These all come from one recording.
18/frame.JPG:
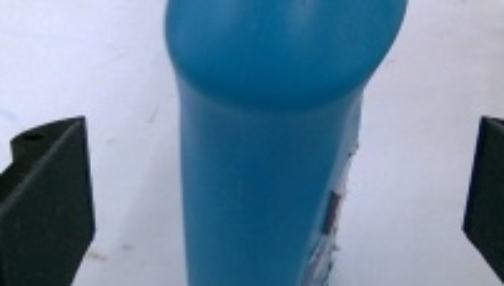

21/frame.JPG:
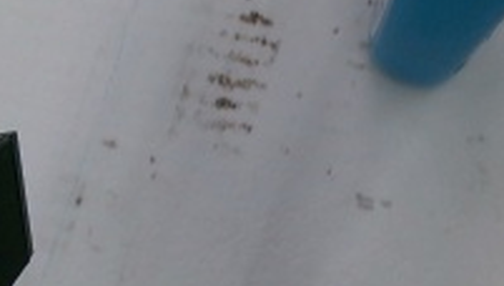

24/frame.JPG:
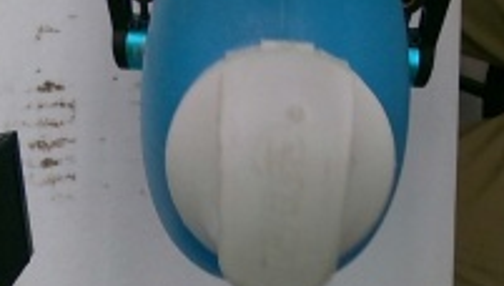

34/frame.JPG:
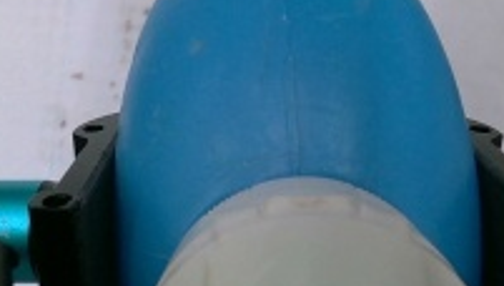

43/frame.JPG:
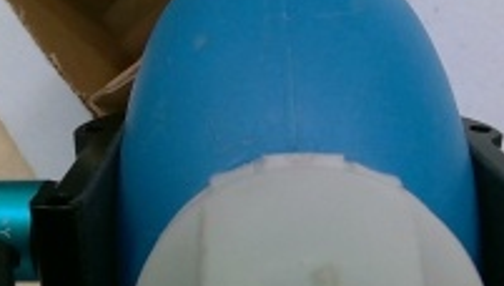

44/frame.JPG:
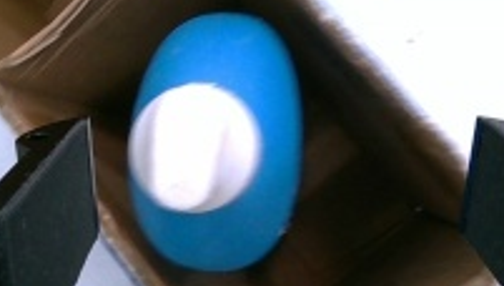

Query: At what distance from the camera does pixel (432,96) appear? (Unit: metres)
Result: 0.321 metres.
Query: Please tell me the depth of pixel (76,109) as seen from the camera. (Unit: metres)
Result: 0.237 metres.
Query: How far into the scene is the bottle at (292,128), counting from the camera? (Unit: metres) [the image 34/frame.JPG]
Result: 0.077 metres.
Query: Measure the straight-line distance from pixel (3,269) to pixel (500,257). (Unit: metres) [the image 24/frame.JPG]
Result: 0.432 metres.
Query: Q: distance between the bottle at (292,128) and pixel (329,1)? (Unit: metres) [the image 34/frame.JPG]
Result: 0.027 metres.
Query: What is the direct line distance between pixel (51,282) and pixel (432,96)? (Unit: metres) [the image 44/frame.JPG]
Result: 0.279 metres.
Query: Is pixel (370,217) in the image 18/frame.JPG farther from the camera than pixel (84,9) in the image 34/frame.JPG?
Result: No.
